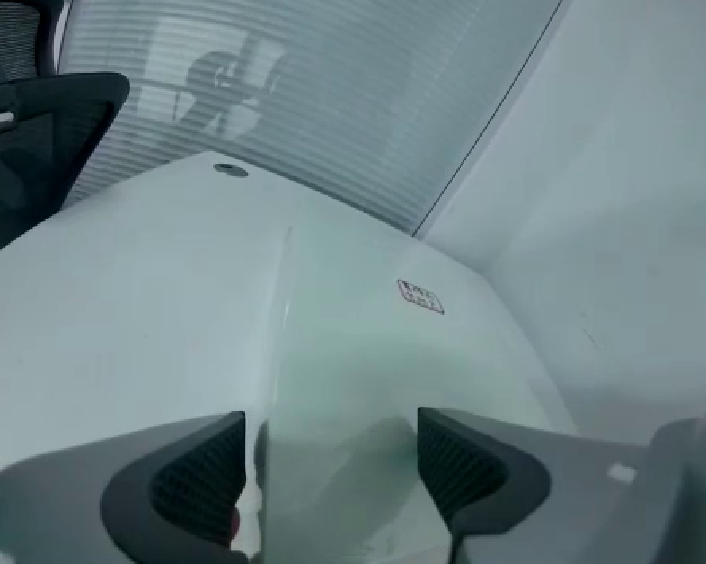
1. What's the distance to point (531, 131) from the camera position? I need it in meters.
0.461
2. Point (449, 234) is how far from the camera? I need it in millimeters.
611
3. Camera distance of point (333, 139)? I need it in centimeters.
47.1
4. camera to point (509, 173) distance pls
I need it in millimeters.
524
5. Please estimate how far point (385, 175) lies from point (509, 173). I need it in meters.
0.319
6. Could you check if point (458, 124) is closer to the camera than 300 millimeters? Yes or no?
no
